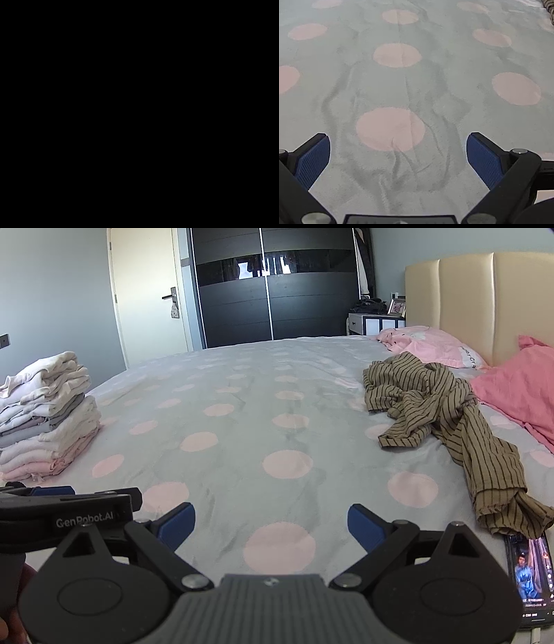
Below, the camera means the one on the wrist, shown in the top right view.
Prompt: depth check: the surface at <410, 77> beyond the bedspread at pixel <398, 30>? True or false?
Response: false

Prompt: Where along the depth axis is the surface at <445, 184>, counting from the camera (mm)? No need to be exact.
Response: 243 millimetres

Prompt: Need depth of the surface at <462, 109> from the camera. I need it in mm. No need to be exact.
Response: 316 millimetres

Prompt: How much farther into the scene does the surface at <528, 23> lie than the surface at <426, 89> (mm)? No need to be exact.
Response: 160 millimetres

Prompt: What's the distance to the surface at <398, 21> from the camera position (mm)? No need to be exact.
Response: 487 millimetres

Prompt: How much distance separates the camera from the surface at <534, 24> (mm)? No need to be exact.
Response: 500 millimetres

